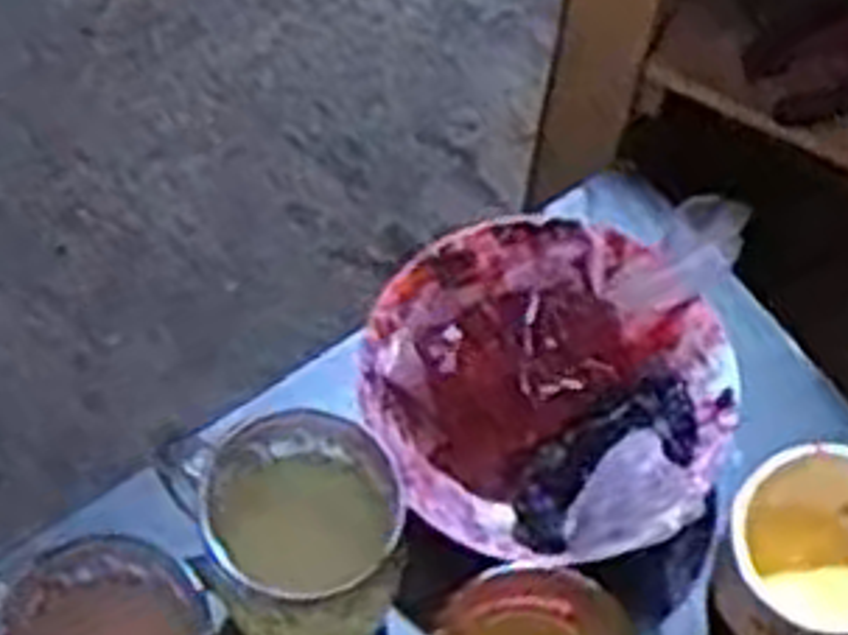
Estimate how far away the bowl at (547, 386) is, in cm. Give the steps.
Endpoints: (357, 386), (739, 386)
Real span ≈ 16.1 cm
Span in pixels = 739 - 357 = 382 px
Focal length ≈ 1740 px
Depth = focal length · real span / span in pixels = 1740 · 16.1 / 382 = 73.3 cm
